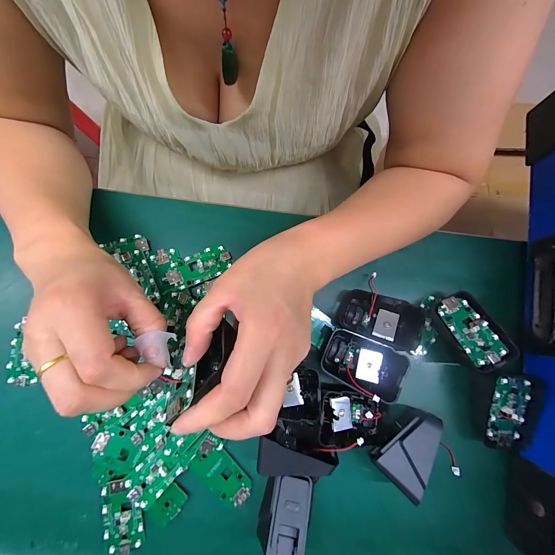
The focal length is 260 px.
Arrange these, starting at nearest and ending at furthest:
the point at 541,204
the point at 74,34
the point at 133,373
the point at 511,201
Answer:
the point at 133,373 → the point at 74,34 → the point at 541,204 → the point at 511,201

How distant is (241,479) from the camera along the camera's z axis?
0.239m

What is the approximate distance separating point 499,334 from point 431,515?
183 mm

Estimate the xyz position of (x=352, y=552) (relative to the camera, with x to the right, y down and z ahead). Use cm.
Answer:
(6.9, 25.2, 24.3)

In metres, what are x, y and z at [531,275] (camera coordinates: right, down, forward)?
(0.253, -0.002, 0.268)

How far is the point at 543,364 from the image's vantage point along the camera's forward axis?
238mm

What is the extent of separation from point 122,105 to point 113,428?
281 millimetres

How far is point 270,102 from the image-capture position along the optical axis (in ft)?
0.627

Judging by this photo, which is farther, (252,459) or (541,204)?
(541,204)

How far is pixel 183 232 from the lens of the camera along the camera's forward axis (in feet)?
0.925

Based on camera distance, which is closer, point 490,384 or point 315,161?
point 490,384

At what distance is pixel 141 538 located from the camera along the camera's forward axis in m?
0.231

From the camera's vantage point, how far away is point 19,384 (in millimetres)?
249

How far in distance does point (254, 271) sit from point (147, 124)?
0.175 meters

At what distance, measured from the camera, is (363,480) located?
250mm

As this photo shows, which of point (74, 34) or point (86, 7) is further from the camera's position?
point (74, 34)

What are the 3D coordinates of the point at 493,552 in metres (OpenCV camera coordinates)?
(0.194, 0.247, 0.241)

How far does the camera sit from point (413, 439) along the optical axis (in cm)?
22.1

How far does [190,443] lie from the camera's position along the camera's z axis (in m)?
0.224

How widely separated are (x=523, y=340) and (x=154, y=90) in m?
0.387

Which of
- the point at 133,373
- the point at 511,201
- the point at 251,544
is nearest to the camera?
the point at 133,373

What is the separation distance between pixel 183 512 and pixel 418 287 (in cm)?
31.0

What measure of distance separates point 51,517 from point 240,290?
28.4 centimetres
